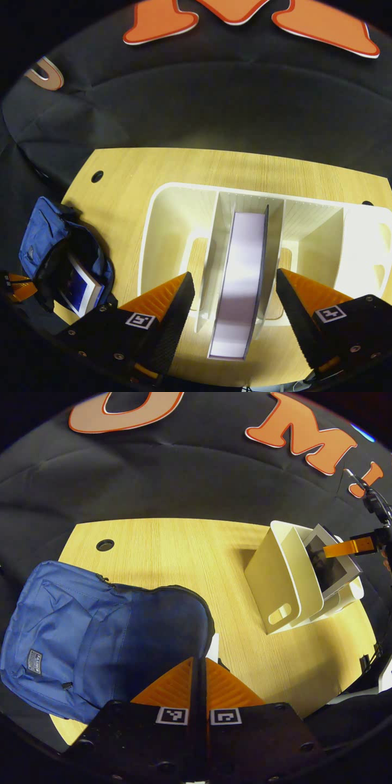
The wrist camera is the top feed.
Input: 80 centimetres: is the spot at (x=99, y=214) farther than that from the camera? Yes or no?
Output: No
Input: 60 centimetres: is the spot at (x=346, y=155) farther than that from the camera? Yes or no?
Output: No
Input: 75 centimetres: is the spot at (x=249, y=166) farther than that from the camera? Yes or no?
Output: No
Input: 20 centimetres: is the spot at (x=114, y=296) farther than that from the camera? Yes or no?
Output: Yes
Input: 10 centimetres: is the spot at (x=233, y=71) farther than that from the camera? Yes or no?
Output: Yes
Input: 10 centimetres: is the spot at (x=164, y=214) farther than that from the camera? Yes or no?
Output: Yes
